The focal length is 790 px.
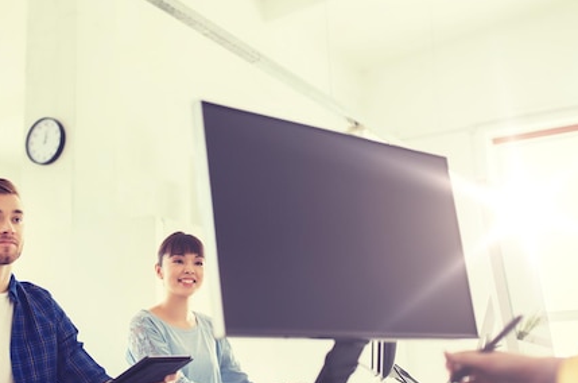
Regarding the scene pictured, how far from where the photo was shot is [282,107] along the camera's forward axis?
223 inches

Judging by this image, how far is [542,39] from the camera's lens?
6.20 meters

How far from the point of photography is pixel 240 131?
136 centimetres

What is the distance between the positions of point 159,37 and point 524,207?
3.31 m

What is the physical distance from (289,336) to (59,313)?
192 cm

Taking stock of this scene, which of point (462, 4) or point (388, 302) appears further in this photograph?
point (462, 4)

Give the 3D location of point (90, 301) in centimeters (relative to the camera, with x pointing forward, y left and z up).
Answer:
(386, 96, -53)

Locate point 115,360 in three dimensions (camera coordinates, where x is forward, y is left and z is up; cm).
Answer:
(373, 82, -79)

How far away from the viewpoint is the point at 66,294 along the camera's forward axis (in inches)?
154

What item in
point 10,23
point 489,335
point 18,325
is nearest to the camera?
point 489,335

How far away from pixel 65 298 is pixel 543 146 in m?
4.07

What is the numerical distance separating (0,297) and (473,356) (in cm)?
215

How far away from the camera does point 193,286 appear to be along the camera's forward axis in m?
3.55

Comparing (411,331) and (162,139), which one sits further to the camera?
(162,139)

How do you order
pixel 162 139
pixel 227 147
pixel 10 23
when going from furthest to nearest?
1. pixel 10 23
2. pixel 162 139
3. pixel 227 147

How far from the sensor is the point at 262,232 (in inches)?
52.1

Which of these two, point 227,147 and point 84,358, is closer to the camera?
point 227,147

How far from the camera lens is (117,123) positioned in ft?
13.8

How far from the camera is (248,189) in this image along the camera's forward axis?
133 cm

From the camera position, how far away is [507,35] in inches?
251

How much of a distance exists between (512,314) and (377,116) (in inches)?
190

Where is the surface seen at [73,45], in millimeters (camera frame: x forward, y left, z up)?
(4112, 1126, 764)

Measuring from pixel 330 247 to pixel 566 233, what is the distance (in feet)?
16.9
